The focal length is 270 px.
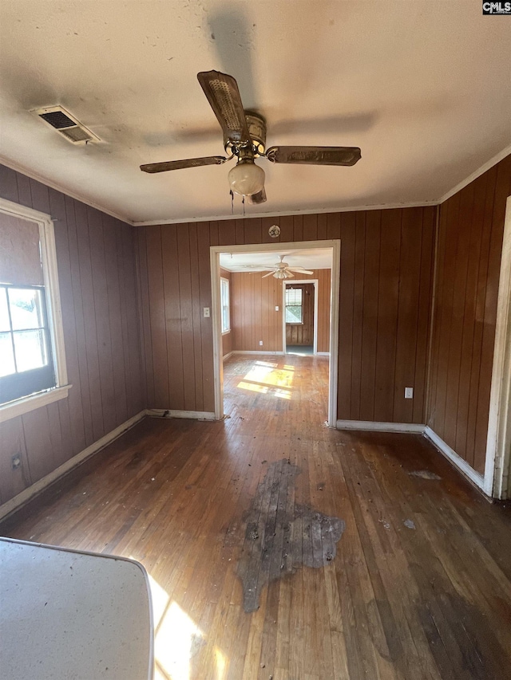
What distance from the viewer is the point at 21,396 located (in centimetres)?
207

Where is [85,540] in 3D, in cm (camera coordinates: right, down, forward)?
(-103, 122, 167)

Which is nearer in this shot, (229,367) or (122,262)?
(122,262)

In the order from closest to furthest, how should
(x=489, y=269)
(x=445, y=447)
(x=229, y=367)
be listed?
(x=489, y=269) < (x=445, y=447) < (x=229, y=367)

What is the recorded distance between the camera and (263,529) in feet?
5.76

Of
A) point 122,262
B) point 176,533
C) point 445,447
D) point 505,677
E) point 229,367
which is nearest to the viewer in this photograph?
point 505,677

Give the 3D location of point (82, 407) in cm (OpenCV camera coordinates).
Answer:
(-163, 64, 260)

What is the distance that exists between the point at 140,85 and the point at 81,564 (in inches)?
74.8

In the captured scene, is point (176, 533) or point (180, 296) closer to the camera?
point (176, 533)

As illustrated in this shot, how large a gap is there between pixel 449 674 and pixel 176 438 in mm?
2534

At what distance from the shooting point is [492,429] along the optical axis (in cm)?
201

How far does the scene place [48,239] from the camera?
2.25 meters

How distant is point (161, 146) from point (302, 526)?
2.59 meters

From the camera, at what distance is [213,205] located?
2795mm

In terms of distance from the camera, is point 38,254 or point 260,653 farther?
point 38,254

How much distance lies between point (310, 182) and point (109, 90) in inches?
59.6

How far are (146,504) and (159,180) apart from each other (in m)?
2.47

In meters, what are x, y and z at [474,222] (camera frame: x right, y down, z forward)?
(1.75, -0.95, 2.20)

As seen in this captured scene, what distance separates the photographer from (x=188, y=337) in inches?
134

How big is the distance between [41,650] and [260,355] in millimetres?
6966

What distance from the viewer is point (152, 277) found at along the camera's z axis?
3371mm

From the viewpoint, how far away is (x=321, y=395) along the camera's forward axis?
4.28 m

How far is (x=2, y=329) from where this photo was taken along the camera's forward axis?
76.8 inches
